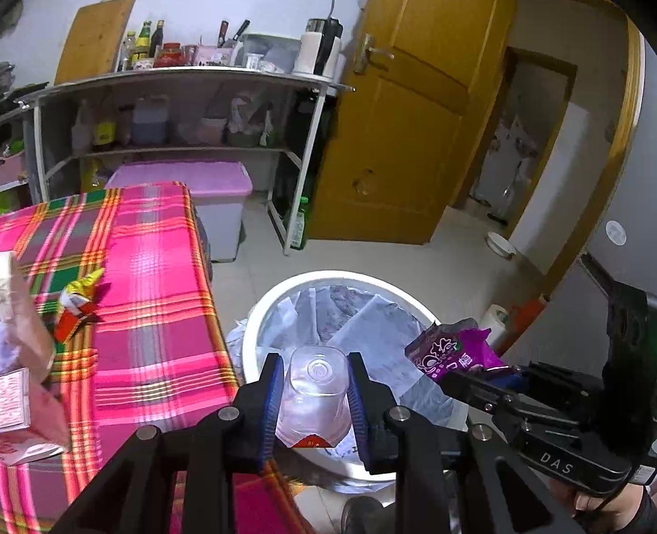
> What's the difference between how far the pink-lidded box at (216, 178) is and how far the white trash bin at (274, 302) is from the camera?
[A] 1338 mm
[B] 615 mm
B
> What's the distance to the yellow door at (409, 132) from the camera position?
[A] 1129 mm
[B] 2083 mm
A
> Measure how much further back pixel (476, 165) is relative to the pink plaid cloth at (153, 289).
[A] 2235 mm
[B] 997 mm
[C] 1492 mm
A
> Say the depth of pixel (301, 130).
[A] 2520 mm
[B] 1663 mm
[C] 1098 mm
C
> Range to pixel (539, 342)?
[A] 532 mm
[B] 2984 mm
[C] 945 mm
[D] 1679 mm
A
